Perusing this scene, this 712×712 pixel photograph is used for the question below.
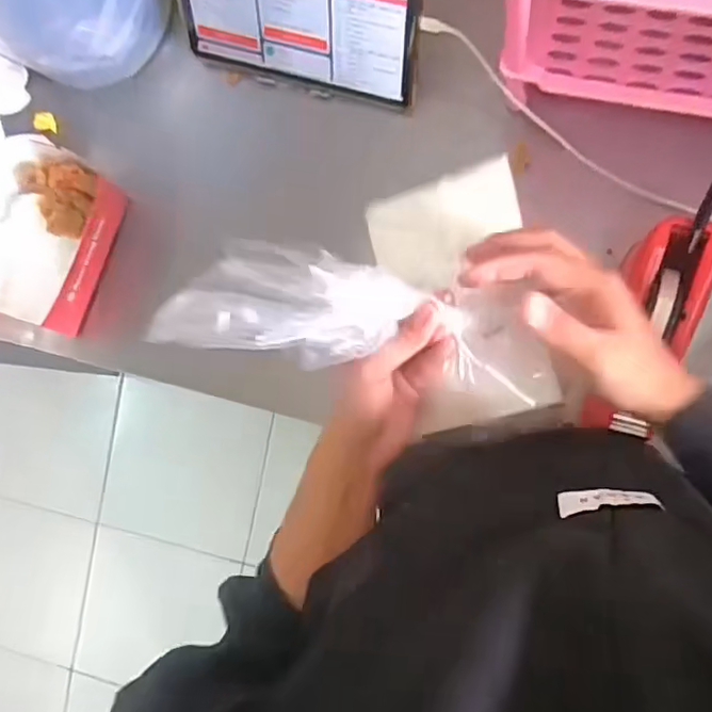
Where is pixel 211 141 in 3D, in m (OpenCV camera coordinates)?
(-0.171, -0.247, 0.830)

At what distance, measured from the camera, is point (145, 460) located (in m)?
1.712

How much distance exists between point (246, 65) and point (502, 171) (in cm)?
40.4

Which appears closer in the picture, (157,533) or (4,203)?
(4,203)

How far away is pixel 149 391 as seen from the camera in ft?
5.576

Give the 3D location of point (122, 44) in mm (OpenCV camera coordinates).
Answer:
(-243, -317, 751)

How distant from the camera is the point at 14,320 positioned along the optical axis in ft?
2.605

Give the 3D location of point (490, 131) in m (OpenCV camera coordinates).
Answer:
(0.140, -0.219, 0.683)

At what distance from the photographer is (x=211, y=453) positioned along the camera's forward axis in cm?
180.1

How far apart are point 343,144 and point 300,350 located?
1.399ft

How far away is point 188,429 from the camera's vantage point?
176.7 centimetres

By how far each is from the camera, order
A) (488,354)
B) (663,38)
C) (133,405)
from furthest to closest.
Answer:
(133,405), (663,38), (488,354)

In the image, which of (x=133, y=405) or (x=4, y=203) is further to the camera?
(x=133, y=405)

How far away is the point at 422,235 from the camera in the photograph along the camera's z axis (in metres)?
0.469

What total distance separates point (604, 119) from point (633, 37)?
0.078 m

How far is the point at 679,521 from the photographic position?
0.900ft

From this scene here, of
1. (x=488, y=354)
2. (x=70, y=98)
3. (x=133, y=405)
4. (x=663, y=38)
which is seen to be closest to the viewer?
(x=488, y=354)

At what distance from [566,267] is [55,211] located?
1.835 ft

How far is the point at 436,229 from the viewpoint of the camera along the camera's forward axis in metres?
0.467

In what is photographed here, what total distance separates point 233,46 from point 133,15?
0.331 feet

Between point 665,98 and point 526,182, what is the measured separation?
144 millimetres

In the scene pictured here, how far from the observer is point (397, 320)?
0.398 m
